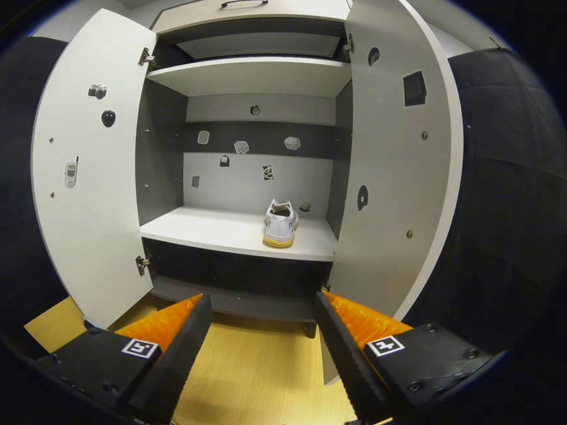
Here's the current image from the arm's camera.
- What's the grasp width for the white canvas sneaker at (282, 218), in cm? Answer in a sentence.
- The white canvas sneaker at (282, 218) is approximately 7.4 centimeters in width.
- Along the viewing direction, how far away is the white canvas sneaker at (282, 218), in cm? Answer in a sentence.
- From the lens, the white canvas sneaker at (282, 218) is about 45.6 centimeters away.
